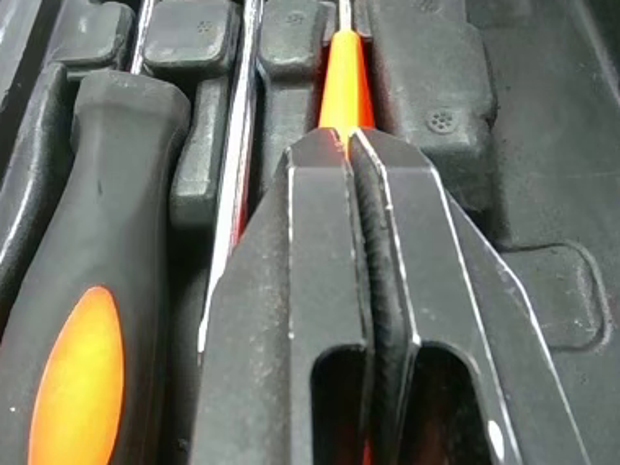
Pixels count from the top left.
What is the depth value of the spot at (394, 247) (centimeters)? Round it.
7 cm
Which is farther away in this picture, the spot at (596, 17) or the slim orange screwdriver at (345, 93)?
the spot at (596, 17)
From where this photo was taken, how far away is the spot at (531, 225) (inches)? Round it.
5 in
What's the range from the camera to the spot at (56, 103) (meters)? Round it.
0.13 m
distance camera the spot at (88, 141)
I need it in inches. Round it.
5 in
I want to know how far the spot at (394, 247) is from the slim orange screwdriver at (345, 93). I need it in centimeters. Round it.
6 cm
